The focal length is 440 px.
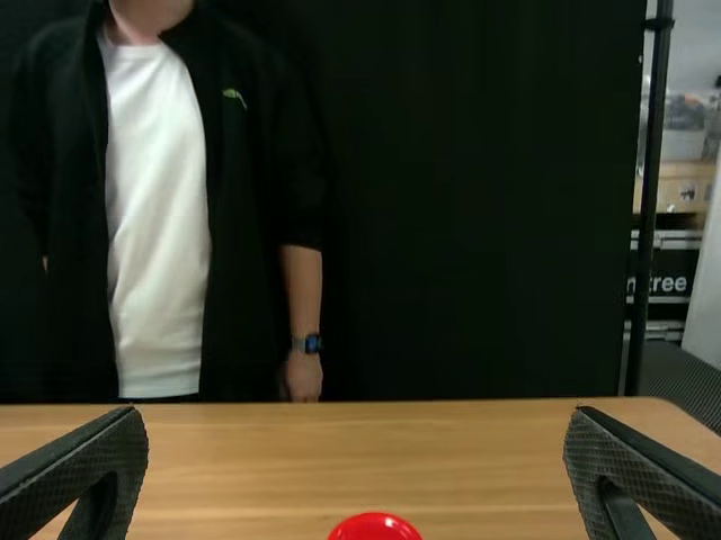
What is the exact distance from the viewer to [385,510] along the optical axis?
0.449 meters

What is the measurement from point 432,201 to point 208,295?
1.482ft

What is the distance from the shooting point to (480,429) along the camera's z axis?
59.4cm

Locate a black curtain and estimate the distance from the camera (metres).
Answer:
[484,191], 0.862 metres

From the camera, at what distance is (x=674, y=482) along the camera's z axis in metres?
0.062

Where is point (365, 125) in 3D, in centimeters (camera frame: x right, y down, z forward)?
(2.3, -27.8, 82.7)

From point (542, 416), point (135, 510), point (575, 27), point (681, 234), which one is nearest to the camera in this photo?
point (135, 510)

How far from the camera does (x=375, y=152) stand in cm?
83.5

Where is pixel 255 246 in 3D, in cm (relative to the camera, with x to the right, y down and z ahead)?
(-15.7, -4.0, 70.1)

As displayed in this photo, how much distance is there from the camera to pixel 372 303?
0.878 metres

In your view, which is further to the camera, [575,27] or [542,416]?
[575,27]

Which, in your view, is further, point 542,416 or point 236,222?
point 236,222

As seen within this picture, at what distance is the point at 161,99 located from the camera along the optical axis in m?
0.654

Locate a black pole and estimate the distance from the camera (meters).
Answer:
(648, 191), 0.966 meters

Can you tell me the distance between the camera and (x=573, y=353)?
939mm

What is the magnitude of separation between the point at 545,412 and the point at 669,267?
6.553 feet

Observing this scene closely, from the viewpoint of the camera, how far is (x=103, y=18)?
0.657 metres

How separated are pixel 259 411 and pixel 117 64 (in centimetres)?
56.3

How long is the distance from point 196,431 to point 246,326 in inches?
6.86
